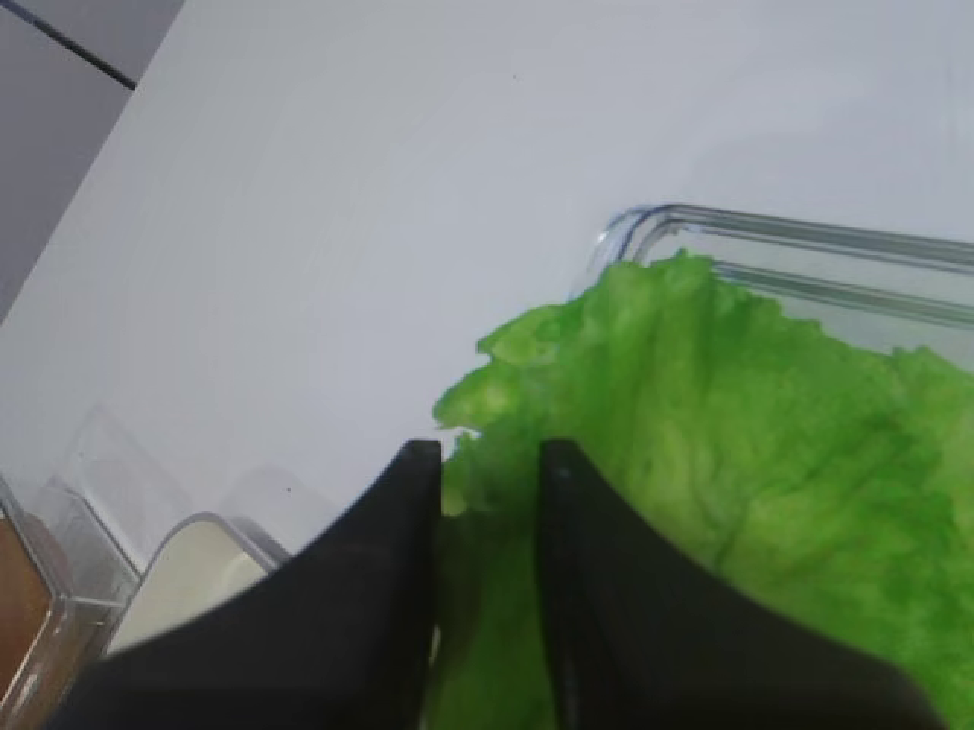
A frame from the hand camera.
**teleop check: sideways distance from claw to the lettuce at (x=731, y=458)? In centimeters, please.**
right 4.8 centimeters

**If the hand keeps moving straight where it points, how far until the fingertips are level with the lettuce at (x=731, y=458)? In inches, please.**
1.0 inches

